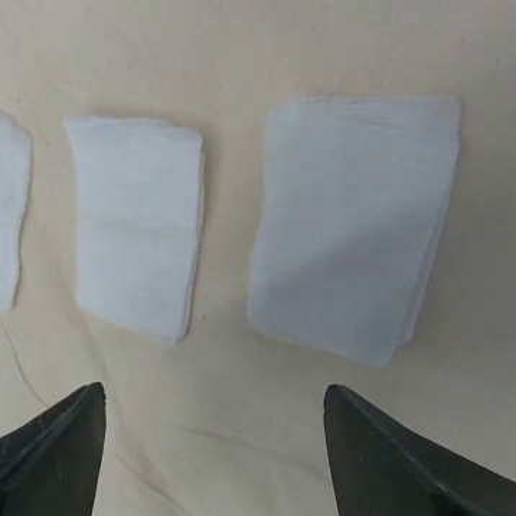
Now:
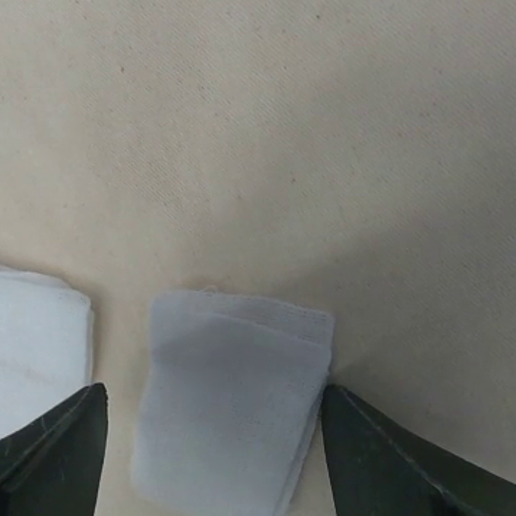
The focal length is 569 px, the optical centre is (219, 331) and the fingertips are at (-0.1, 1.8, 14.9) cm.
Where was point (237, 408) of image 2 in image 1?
[358, 220]
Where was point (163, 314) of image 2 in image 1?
[277, 133]
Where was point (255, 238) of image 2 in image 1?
[372, 37]
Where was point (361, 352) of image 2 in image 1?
[490, 139]
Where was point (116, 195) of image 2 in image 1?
[225, 23]
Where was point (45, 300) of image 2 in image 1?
[154, 145]
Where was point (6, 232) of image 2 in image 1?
[112, 86]
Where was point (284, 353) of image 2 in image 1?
[408, 152]
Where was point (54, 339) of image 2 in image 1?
[164, 184]
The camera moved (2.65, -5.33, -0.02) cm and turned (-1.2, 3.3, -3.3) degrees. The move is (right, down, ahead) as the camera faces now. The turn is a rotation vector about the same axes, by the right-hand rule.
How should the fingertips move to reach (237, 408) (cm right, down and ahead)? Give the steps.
Same point in image 1: (358, 220)
Lens distortion: small
With the camera's turn undone = (358, 220) rotated by (1.2, -3.3, 3.3) degrees = (331, 216)
Shift in y = 216 - 408 = -192 px
Pixels from centre = 216 - 331 = -115 px
Depth = (focal length * move down - pixels from centre * move ahead) / shift = (569 * (-5.33) - (-115) * (-0.02)) / (-192) = (-3032.77 - 2.3) / (-192) = -3035.07 / (-192) = 15.8 cm
Right of the camera = (x - centre x) * depth / focal length = (237 - 219) * 15.8 / 569 = 0.5 cm
Down from the camera = (y - centre y) * depth / focal length = (408 - 331) * 15.8 / 569 = 2.1 cm
From the fingertips = (right, down, depth) - fingertips = (0.5, 2.1, 15.8) - (-0.1, 1.8, 14.9) = (0.6, 0.3, 0.9) cm
Between the fingers? yes
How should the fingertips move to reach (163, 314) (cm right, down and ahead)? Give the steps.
Same point in image 1: (277, 133)
Lens distortion: small
With the camera's turn undone = (277, 133) rotated by (1.2, -3.3, 3.3) degrees = (256, 123)
Shift in y = 123 - 314 = -191 px
Pixels from centre = 123 - 331 = -208 px
Depth = (focal length * move down - pixels from centre * move ahead) / shift = (569 * (-5.33) - (-208) * (-0.02)) / (-191) = (-3032.77 - 4.16) / (-191) = -3036.93 / (-191) = 15.9 cm
Right of the camera = (x - centre x) * depth / focal length = (163 - 219) * 15.9 / 569 = -1.6 cm
Down from the camera = (y - centre y) * depth / focal length = (314 - 331) * 15.9 / 569 = -0.5 cm
From the fingertips = (right, down, depth) - fingertips = (-1.6, -0.5, 15.9) - (-0.1, 1.8, 14.9) = (-1.5, -2.3, 1.0) cm
Between the fingers? no
